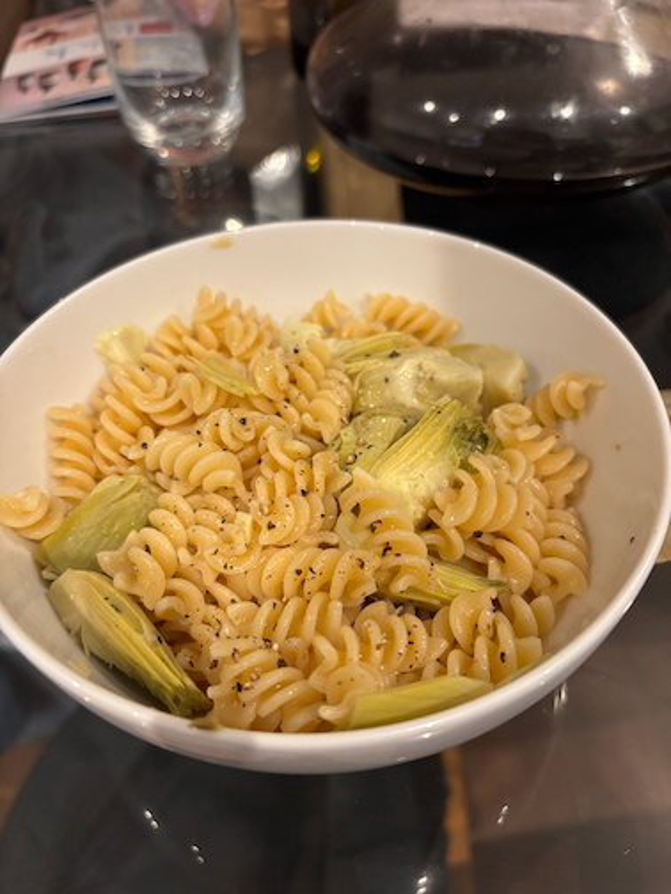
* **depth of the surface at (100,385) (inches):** 14.3
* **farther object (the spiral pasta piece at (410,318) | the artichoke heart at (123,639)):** spiral pasta piece
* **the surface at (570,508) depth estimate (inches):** 13.1
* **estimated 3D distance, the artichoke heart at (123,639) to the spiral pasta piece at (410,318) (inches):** 6.5
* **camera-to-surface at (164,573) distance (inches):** 12.0
